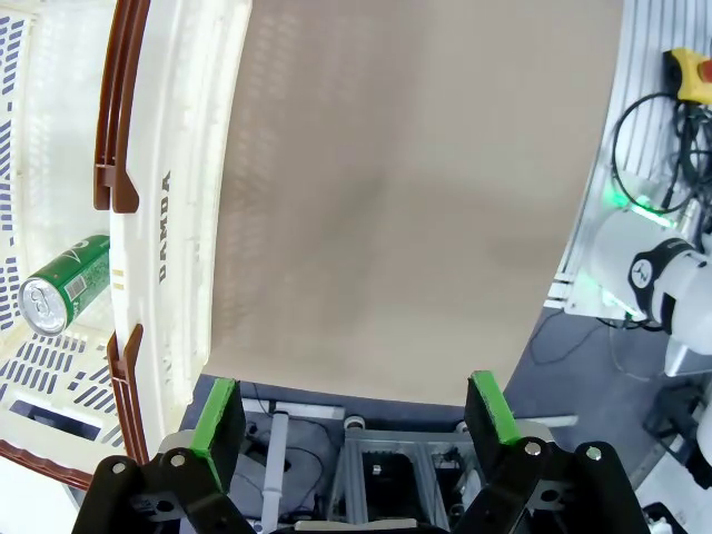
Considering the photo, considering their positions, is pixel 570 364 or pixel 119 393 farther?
pixel 570 364

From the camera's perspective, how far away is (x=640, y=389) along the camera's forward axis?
1741mm

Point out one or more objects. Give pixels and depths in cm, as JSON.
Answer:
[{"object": "Shopping basket", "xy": [190, 134], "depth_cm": 24.1}, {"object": "green can", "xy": [66, 284], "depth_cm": 25.9}]

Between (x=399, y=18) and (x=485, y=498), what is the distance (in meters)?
0.351

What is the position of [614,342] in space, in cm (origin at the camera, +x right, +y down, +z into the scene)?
(120.9, 31.6, 158.2)

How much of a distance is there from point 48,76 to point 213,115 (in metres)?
0.213

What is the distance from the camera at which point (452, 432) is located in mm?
1579

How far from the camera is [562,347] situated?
5.096 ft

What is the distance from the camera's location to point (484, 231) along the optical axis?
383 millimetres

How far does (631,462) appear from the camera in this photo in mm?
2027

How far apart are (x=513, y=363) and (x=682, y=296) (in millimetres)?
231

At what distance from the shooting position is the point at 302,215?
1.202 feet

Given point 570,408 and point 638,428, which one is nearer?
point 570,408

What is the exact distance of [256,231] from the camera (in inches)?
14.55

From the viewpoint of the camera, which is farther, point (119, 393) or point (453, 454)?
point (453, 454)

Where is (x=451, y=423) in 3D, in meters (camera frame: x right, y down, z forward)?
(0.412, 0.632, 1.599)

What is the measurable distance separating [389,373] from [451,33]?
0.355 m

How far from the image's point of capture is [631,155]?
0.482 m
